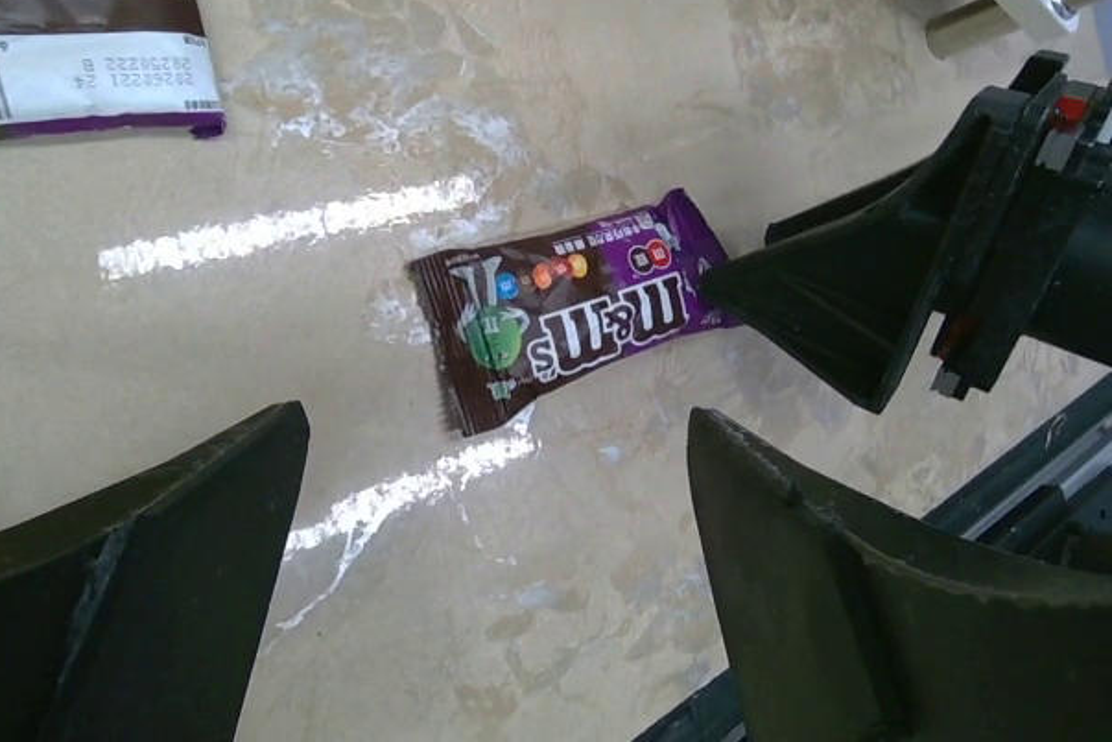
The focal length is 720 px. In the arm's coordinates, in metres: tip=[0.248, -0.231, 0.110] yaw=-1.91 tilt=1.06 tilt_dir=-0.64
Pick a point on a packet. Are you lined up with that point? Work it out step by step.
Packet: at (65, 32)
Spot straight below the gripper: (361, 417)
Error right in the image ≈ -0.089 m
Error up in the image ≈ 0.099 m
Image right, in the arm's axes = (cos(yaw), sin(yaw)) = (cos(-1.91), sin(-1.91)) = (-0.333, -0.943)
Image up, in the arm's axes = (-sin(yaw), cos(yaw)) = (0.943, -0.333)
Move = error right × image right + error up × image up = -0.089 × (-0.333, -0.943) + 0.099 × (0.943, -0.333) = (0.123, 0.051) m
Target = tip + move = (0.248, -0.231) + (0.123, 0.051) = (0.371, -0.180) m
Length of the move = √(0.123² + 0.051²) = 0.133 m
Lined up (within 0.02 m)? 0.133 ≥ 0.02, so no
